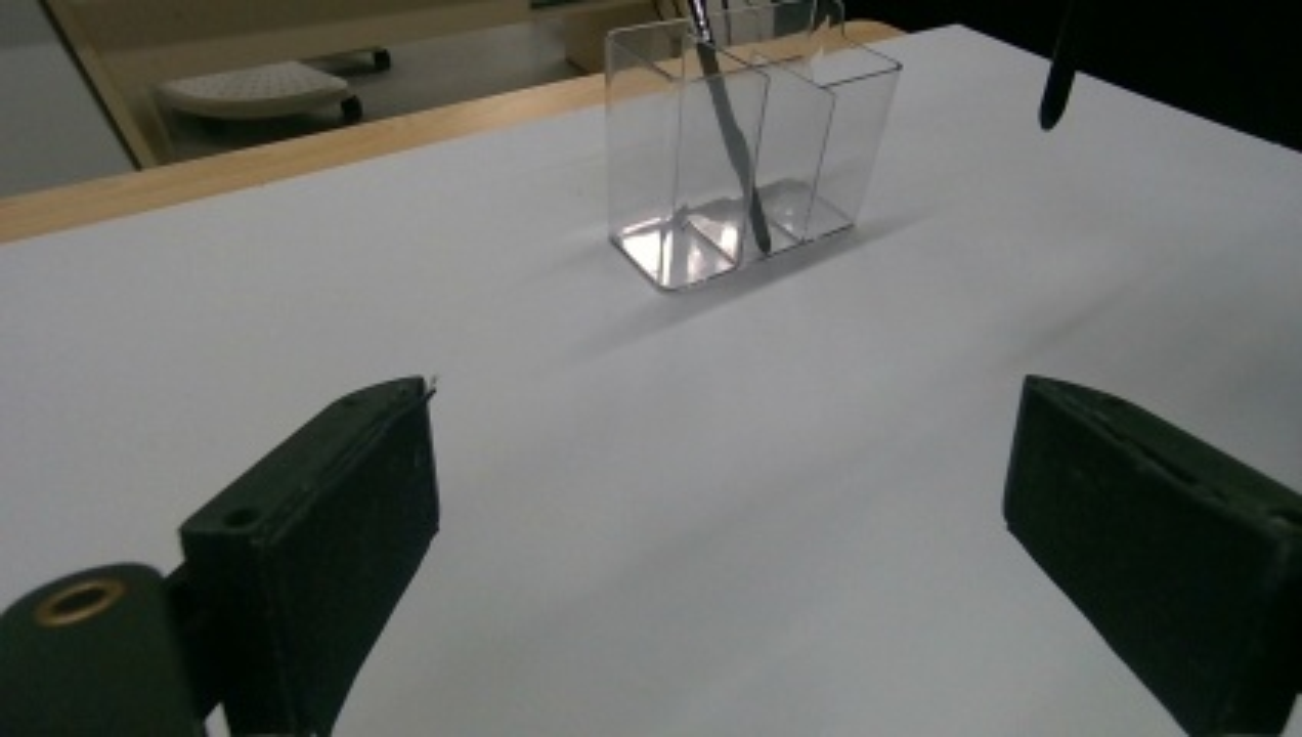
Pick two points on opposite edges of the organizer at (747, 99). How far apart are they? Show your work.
True size: about 13.2 cm
Edges: (610, 148), (877, 142)
Apparent size = sqrt((877 - 610)^2 + (148 - 142)^2) = 267 px
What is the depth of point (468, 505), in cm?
23.1
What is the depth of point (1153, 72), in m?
0.662
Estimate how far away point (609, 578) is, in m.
0.213
